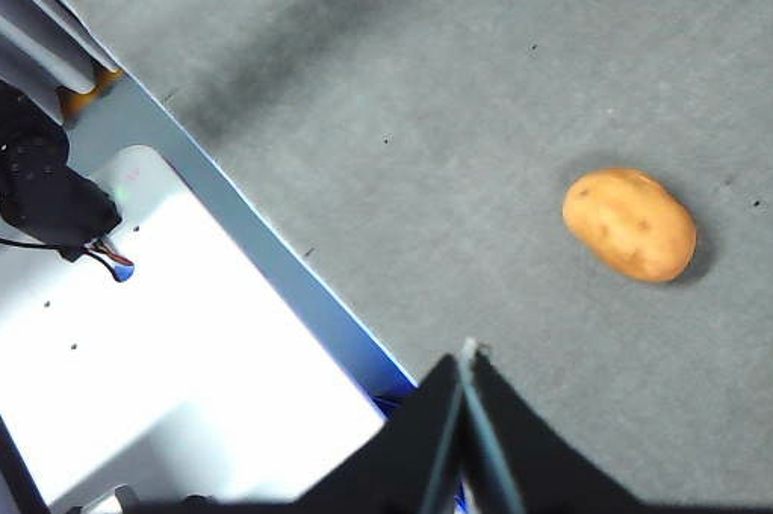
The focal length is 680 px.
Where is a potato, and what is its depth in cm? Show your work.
Position in the image: (628, 226)
Endpoints: (582, 177), (684, 271)
Apparent span = √((684 − 582)² + (271 − 177)²) = 139 px
Physical span ≈ 9.0 cm
Depth = focal length × physical span ÷ apparent span = 680 × 9.0 ÷ 139 = 44.0 cm
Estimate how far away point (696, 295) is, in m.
0.45
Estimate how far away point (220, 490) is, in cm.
46.7
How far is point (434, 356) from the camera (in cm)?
47.5
